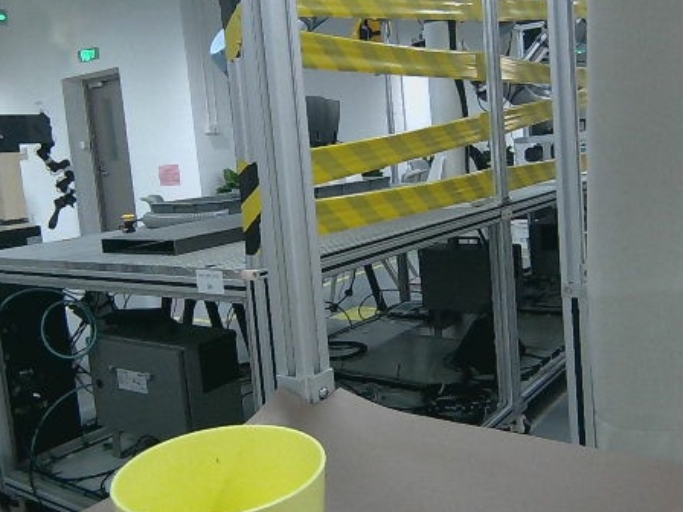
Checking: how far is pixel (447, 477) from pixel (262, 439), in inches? 6.7 in
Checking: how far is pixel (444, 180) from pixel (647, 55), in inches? 45.8 in
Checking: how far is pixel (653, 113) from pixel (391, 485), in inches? 28.5 in
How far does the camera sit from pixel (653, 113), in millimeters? 937 mm
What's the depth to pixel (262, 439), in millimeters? 298 mm
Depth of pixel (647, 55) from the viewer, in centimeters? 93.0 cm
